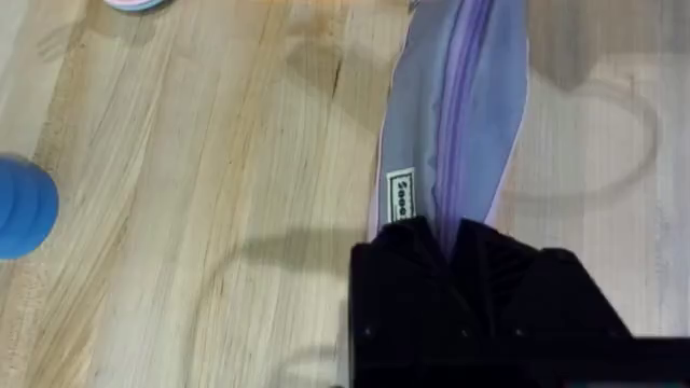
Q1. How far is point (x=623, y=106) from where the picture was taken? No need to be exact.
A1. Approximately 11 in.

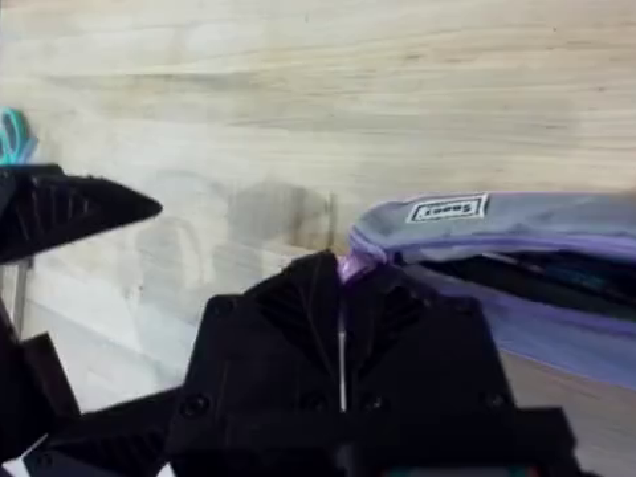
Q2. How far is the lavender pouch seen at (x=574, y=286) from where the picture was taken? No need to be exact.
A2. Approximately 9 in.

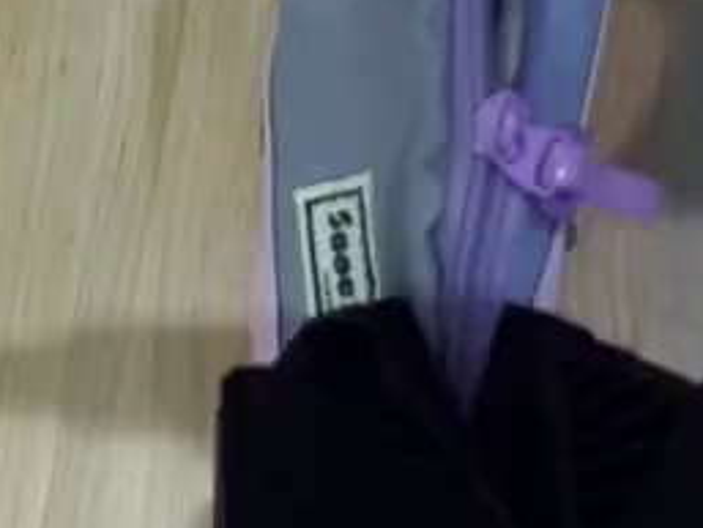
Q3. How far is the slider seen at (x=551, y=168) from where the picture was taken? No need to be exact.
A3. Approximately 7 in.

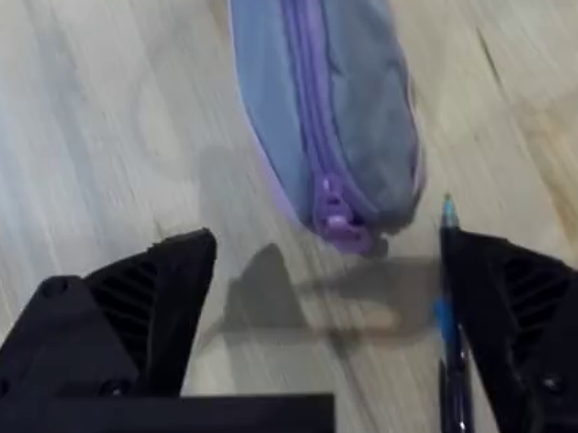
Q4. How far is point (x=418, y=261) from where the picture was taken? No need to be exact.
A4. Approximately 11 in.

